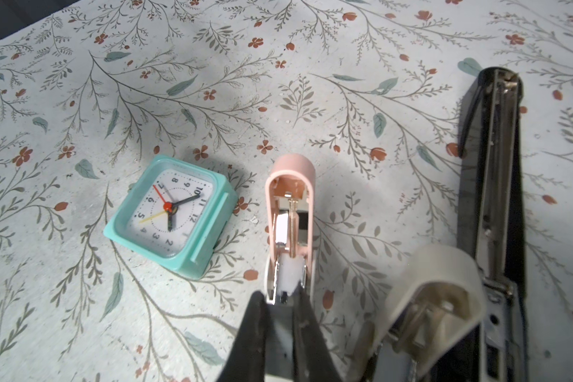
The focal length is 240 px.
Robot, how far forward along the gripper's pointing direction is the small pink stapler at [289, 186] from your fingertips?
3.3 cm
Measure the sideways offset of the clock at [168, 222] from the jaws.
6.8 cm to the left
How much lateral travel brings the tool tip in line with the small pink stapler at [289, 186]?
0.6 cm to the right
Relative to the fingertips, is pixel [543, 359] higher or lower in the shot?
Lower
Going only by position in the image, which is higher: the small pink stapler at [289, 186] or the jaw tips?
The small pink stapler at [289, 186]
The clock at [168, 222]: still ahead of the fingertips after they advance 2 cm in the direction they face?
Yes
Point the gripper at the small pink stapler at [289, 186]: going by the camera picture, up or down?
Up
